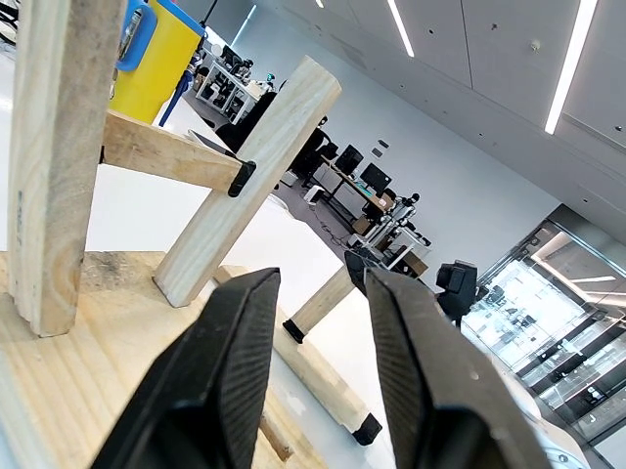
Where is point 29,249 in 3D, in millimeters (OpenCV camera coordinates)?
(-129, -3, 132)

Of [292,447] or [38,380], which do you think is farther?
[292,447]

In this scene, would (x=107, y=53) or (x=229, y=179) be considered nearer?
(x=107, y=53)

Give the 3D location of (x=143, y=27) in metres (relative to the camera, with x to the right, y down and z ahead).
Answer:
(-0.258, -0.335, 0.433)

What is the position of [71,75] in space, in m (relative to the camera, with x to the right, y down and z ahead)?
(-0.087, -0.063, 0.103)

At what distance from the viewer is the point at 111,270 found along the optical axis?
22.1cm

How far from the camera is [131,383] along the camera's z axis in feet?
0.545

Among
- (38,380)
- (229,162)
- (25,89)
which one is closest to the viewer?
(25,89)

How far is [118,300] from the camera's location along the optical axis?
0.203 metres

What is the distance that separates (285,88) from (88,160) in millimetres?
141

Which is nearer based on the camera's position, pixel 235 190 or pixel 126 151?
pixel 126 151

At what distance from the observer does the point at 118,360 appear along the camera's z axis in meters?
0.172

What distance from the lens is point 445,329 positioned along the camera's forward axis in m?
0.063

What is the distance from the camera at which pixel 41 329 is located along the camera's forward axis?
0.493 feet

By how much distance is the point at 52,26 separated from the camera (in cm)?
9.4

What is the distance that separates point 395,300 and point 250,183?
0.174 meters

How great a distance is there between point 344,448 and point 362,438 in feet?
0.067

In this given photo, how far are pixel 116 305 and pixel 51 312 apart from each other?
0.164ft

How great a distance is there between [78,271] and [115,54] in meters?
0.103

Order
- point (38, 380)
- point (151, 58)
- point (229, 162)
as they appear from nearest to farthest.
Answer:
point (38, 380) < point (229, 162) < point (151, 58)

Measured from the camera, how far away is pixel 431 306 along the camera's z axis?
6.9 cm

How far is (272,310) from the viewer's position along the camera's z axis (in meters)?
0.093

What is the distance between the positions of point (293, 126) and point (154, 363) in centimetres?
18.8
